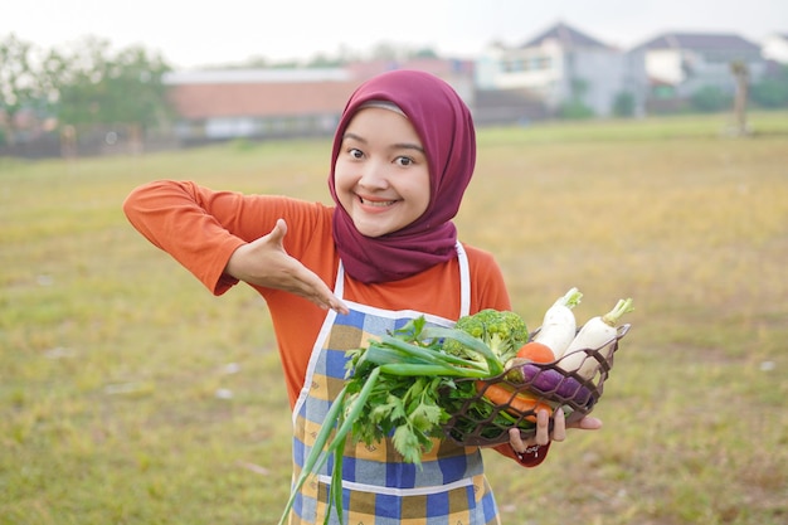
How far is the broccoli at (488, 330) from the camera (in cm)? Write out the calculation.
Edge pixels: (445, 340), (522, 346)
Real size ≈ 16.4 cm
Size in pixels = sqrt((522 - 445)^2 + (346 - 340)^2) = 77 px
Focal length ≈ 890 px
Distance = focal length * real size / size in pixels = 890 * 16.4 / 77 = 189.6 cm
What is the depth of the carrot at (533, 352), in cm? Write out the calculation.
Edge pixels: (517, 351), (555, 360)
Real size ≈ 8.0 cm
Size in pixels = sqrt((555 - 517)^2 + (360 - 351)^2) = 39 px
Distance = focal length * real size / size in pixels = 890 * 8.0 / 39 = 182.6 cm
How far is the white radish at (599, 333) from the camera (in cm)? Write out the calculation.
Edge pixels: (629, 297), (577, 373)
Real size ≈ 19.6 cm
Size in pixels = sqrt((629 - 577)^2 + (373 - 297)^2) = 92 px
Distance = focal length * real size / size in pixels = 890 * 19.6 / 92 = 189.6 cm
